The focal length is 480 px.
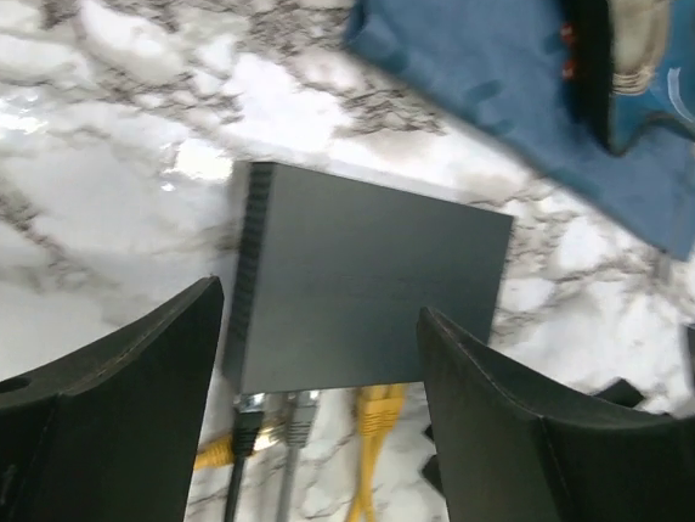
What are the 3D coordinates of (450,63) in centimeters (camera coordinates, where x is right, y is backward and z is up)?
(5.2, -24.0, 9.9)

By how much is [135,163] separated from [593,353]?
0.389 meters

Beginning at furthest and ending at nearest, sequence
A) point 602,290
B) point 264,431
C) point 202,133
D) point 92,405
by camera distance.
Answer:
point 602,290, point 264,431, point 202,133, point 92,405

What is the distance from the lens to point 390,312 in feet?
0.785

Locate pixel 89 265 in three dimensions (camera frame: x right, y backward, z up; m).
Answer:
(-0.101, -0.182, -0.002)

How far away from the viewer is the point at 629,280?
42.3 cm

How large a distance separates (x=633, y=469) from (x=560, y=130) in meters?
0.303

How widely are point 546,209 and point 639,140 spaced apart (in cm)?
10.7

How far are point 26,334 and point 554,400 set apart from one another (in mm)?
183

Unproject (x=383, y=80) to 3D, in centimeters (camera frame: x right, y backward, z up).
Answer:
(1.8, -24.3, 9.2)

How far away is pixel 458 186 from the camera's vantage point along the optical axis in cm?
28.5

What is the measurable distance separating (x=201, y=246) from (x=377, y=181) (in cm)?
9.8

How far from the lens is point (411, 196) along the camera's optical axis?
0.234 m

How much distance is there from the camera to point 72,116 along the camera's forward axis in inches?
6.71

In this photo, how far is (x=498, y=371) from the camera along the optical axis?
0.092 metres

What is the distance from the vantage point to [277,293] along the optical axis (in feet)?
0.661

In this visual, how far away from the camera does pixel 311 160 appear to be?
0.748ft

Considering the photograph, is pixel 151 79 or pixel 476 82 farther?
pixel 476 82

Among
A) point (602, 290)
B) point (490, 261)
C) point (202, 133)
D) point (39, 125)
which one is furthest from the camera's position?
point (602, 290)

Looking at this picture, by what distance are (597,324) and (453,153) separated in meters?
0.228

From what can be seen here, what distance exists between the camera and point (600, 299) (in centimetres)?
40.1

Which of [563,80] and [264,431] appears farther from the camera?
[563,80]

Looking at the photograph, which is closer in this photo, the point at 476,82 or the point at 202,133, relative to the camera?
the point at 202,133
